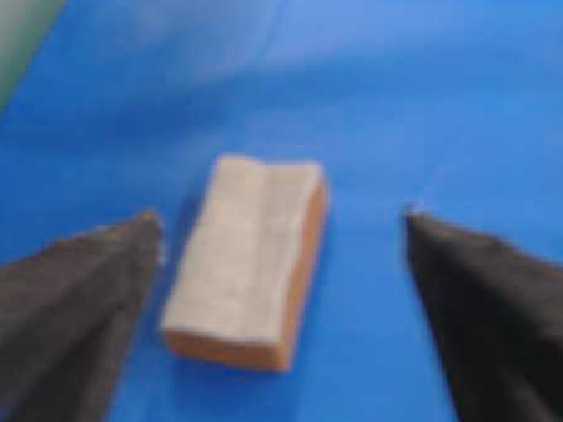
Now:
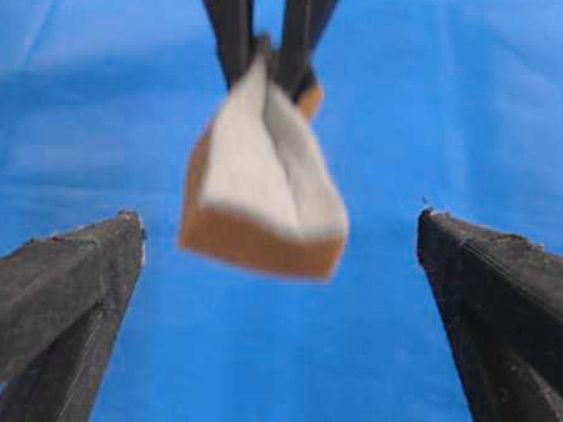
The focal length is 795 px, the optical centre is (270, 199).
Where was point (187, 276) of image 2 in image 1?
hidden
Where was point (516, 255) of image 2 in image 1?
on the gripper
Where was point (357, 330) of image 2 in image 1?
out of view
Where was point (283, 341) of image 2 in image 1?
hidden
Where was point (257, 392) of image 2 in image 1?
hidden
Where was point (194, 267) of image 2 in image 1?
hidden
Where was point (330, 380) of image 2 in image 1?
out of view
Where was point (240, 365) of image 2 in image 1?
hidden
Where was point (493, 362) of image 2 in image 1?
on the gripper
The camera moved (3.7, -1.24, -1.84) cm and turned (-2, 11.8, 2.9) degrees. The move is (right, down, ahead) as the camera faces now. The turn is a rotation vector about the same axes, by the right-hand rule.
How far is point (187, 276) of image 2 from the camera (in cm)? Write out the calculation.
Match in image 1: hidden, so can't triangulate
Depth by eye ≈ 40.0 cm
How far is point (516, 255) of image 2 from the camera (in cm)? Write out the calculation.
Match in image 1: it moves with the camera, so can't triangulate
Depth by eye ≈ 12.7 cm
